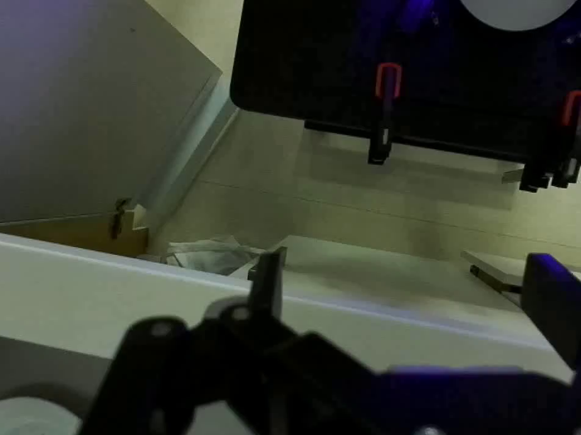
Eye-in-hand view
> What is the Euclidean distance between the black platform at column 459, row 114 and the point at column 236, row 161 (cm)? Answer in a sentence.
The distance from the black platform at column 459, row 114 to the point at column 236, row 161 is 93.3 centimetres.
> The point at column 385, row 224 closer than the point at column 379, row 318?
No.
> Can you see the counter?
Yes.
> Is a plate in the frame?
Yes.
